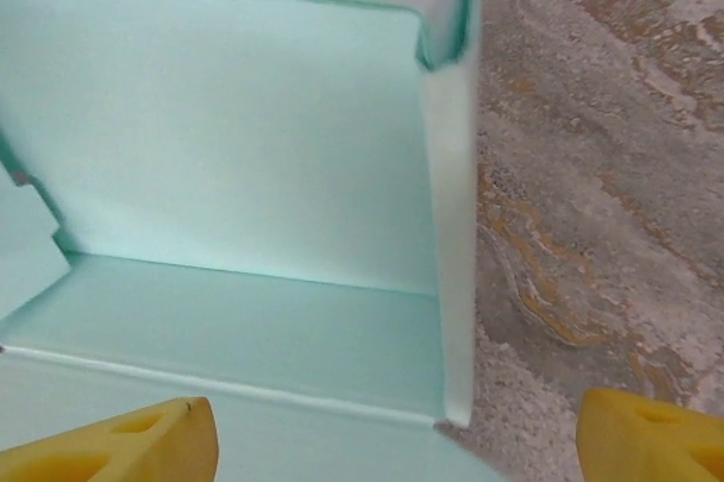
* **the paper box at (239, 140) offset left or right of the jaws:** 41 mm left
* **Vertical direction from the gripper axis to the paper box at (239, 140) in wrist view:** up
* **forward gap from the gripper tips along the gripper's pointing direction to the paper box at (239, 140):** 70 mm
